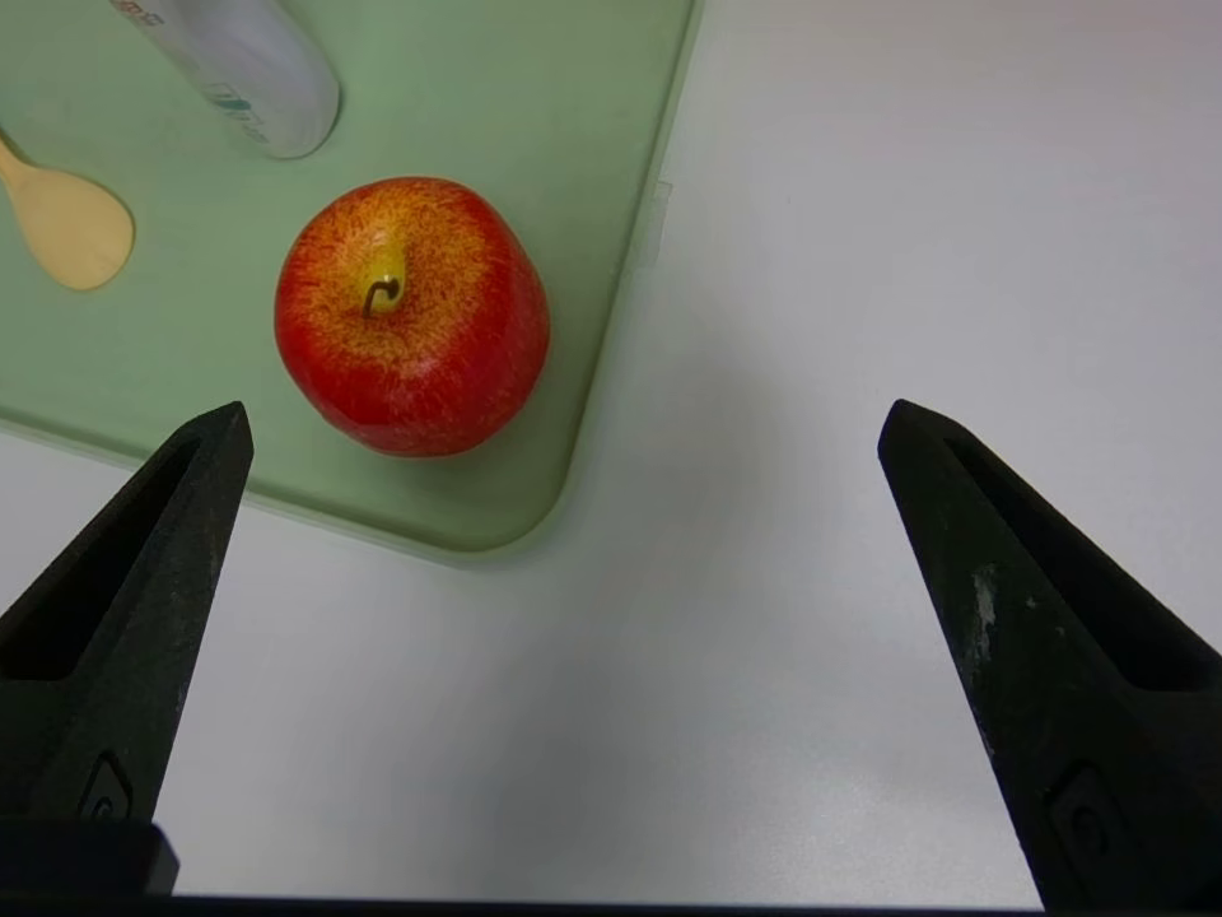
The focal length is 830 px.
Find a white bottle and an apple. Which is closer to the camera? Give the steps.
White bottle: pixel (233, 42), depth ≈ 26.1 cm
Apple: pixel (409, 291), depth ≈ 22.0 cm
Comparison: 22.0 < 26.1
Answer: apple
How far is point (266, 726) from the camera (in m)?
0.284
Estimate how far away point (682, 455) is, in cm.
26.1
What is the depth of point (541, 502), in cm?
26.9
